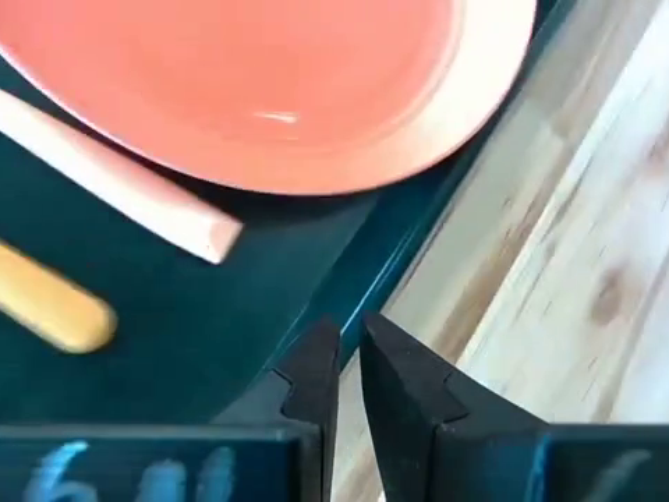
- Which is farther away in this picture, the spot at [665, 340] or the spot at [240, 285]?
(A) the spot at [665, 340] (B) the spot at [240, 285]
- A
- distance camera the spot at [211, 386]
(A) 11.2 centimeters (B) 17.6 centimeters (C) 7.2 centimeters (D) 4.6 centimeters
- B
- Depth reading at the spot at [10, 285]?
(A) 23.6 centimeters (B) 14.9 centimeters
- B
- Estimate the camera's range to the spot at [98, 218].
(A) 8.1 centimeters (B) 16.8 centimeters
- B
